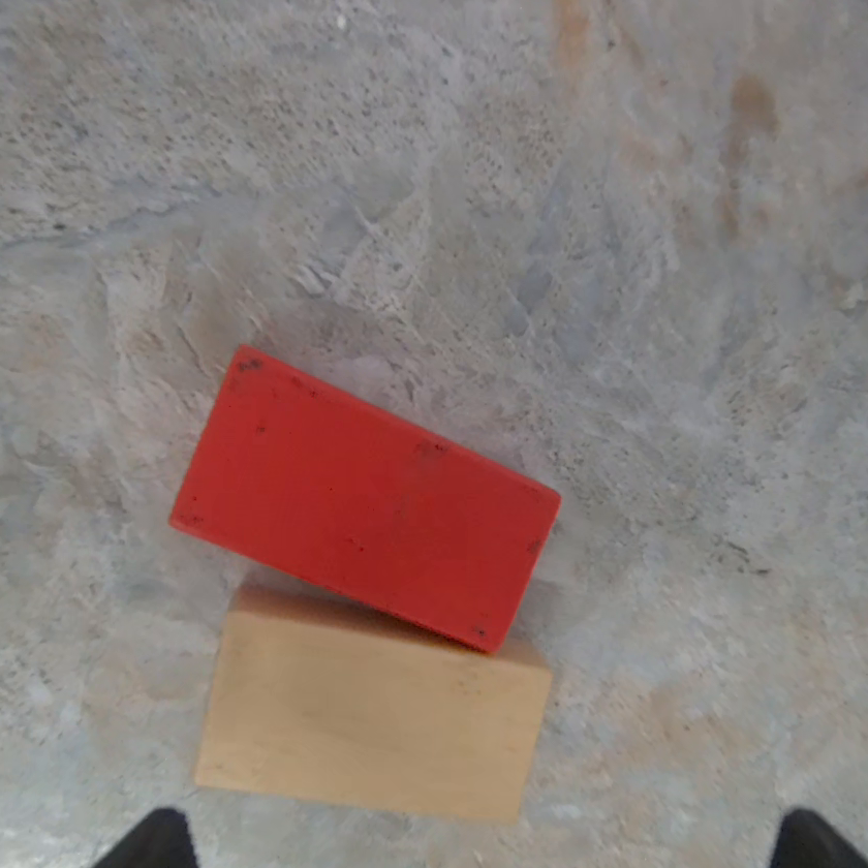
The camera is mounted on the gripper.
Q: For a 70 millimetres opening, is the red block at pixel (322, 485) narrow enough? True or false?
A: true
Q: How far do you reckon the red block at pixel (322, 485) is from the short tan block at pixel (358, 713)? I need it in mm.
A: About 39 millimetres.
Q: Next: overall length of the red block at pixel (322, 485). I need it in mm.
A: Around 60 millimetres, longest side.
Q: Estimate the distance from the camera to the short tan block at pixel (358, 713). I need it in mm.
A: That's 125 millimetres.
